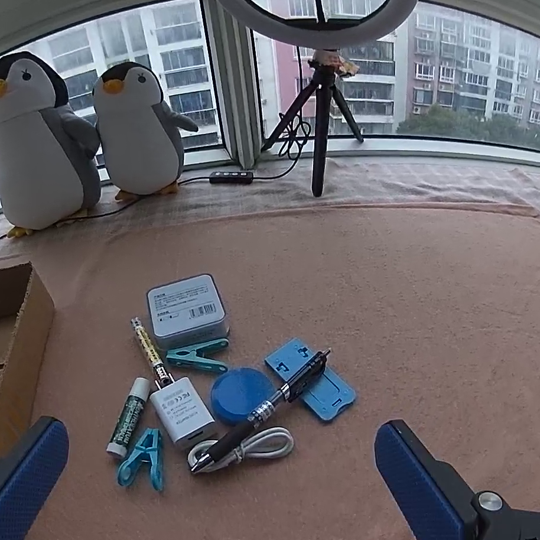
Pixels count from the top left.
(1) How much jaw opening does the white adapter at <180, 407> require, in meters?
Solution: about 0.034 meters
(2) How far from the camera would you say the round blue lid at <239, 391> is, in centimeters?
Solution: about 27.9 centimeters
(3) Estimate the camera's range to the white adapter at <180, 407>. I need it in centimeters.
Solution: about 26.6 centimeters
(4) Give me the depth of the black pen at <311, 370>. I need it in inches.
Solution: about 11.0 inches
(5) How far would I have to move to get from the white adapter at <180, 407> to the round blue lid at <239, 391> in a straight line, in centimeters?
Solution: about 4.8 centimeters
